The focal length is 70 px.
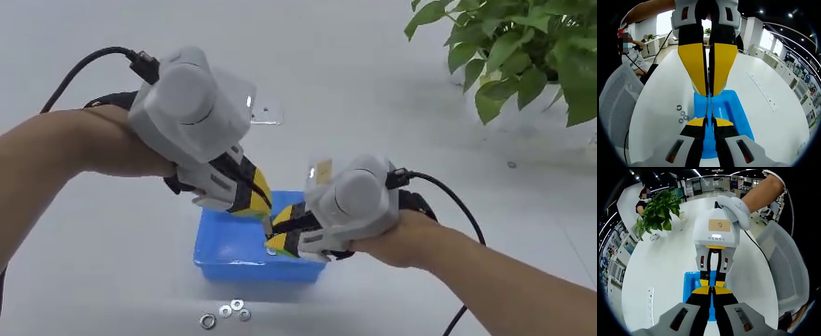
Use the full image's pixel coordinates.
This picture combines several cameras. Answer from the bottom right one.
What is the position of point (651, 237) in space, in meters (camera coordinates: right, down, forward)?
(-0.536, -0.134, 0.482)

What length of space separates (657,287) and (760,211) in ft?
7.571

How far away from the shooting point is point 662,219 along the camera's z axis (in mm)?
362

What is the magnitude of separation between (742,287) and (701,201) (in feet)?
4.449

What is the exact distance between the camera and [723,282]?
16.1 centimetres

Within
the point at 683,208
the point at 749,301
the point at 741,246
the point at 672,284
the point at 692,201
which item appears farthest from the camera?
the point at 692,201

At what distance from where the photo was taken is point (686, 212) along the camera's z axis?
2.470 ft

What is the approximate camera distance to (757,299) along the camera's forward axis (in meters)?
0.198

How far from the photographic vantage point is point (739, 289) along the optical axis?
23.7 centimetres

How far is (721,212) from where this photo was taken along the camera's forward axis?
89 millimetres

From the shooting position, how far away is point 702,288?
101 mm

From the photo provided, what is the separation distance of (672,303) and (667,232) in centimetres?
50.5

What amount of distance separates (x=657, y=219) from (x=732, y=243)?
0.467 metres

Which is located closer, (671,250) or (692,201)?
(671,250)

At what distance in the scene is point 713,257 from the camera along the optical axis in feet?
1.106

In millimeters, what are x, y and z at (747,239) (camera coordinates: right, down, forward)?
(208, -75, 383)

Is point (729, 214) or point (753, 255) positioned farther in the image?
point (753, 255)
